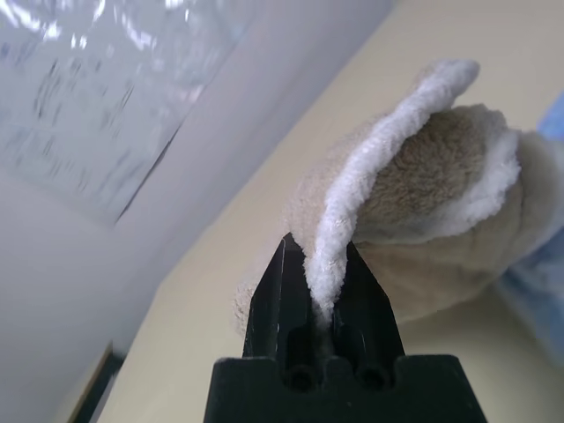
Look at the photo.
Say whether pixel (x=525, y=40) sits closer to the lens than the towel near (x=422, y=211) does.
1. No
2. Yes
1
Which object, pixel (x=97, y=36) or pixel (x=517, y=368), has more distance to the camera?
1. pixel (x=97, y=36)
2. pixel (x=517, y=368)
1
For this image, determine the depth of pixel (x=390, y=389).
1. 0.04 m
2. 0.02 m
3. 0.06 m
3
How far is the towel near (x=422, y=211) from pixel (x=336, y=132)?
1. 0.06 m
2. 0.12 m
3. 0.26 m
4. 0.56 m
4
